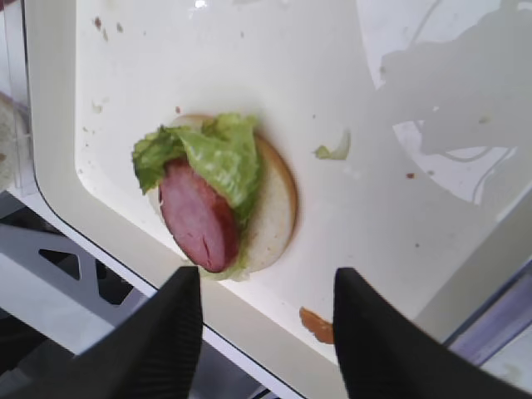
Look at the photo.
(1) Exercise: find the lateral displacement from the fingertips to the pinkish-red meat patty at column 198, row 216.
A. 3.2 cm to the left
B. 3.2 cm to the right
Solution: A
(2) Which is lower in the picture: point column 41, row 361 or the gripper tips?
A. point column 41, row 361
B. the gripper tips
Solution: A
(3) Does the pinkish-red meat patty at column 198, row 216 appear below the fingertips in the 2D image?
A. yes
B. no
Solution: B
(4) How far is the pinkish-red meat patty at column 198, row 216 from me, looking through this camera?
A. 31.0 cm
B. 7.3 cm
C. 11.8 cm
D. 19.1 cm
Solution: D
